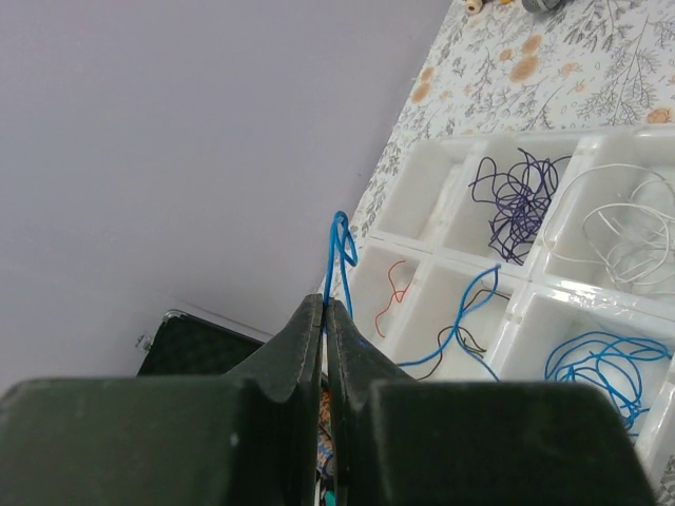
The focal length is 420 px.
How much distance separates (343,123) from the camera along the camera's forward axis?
0.726m

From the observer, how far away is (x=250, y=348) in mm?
630

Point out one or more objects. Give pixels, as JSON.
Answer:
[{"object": "blue cable", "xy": [340, 248]}, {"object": "red strand", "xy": [396, 293]}]

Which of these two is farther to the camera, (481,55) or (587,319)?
(481,55)

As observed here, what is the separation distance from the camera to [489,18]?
661 mm

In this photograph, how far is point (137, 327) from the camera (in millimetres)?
616

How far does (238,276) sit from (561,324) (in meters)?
0.475

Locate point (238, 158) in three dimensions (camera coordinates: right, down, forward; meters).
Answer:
(-0.141, -0.154, 0.647)

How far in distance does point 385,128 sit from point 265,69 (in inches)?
9.75

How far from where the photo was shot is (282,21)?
64.2cm

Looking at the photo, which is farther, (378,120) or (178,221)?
(378,120)

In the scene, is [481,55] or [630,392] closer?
[630,392]

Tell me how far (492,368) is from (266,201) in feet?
1.479

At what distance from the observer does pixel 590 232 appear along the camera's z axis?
1.176 ft

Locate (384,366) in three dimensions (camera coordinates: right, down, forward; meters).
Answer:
(0.011, 0.022, 0.085)

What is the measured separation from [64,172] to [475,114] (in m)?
0.573

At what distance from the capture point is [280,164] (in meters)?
0.682

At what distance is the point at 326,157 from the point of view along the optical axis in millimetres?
721
